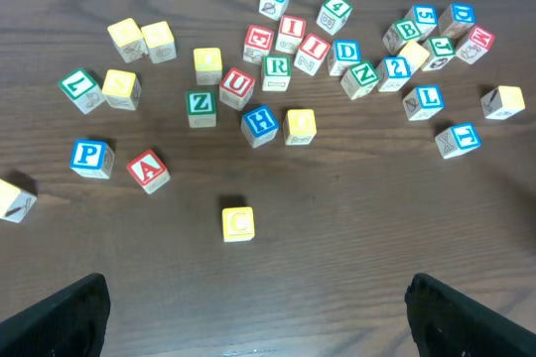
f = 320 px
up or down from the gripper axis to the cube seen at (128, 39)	up
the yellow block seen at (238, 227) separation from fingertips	217 mm
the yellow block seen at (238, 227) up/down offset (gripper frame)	down: 107 mm
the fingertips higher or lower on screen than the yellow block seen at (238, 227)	lower
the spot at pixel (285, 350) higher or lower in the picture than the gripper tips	lower
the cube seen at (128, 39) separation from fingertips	353 mm
